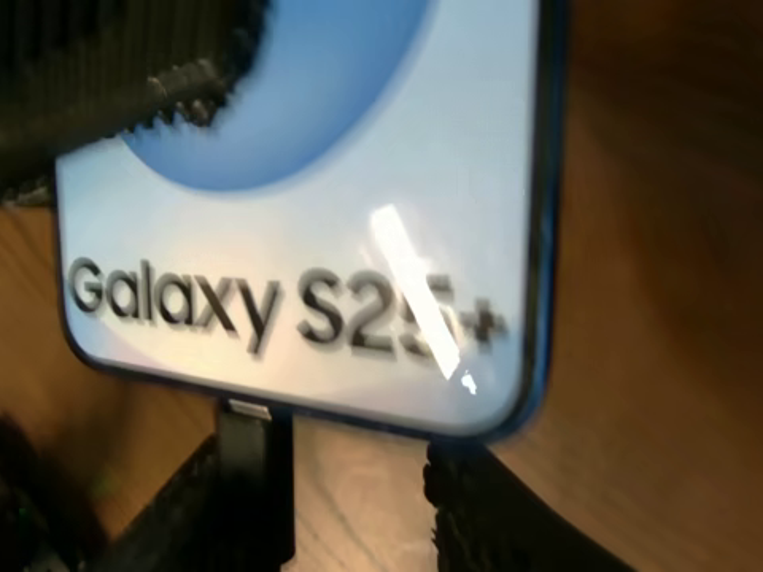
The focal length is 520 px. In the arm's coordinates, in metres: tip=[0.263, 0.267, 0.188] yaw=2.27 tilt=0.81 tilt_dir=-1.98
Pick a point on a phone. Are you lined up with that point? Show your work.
Phone: pixel (309, 243)
Going straight down, the gripper lands at: (318, 473)
Error right in the image ≈ 0.017 m
Error up in the image ≈ 0.028 m
Image right, in the arm's axes = (cos(yaw), sin(yaw)) = (cos(2.27), sin(2.27)) = (-0.644, 0.765)
Image up, in the arm's axes = (-sin(yaw), cos(yaw)) = (-0.765, -0.644)
Move = error right * image right + error up * image up = 0.017 * (-0.644, 0.765) + 0.028 * (-0.765, -0.644) = (-0.032, -0.005) m
Goal = tip + move = (0.263, 0.267) + (-0.032, -0.005) = (0.231, 0.262) m
Length of the move = sqrt((-0.032)^2 + (-0.005)^2) = 0.032 m
Lined up (within 0.02 m)? 0.032 >= 0.02, so no
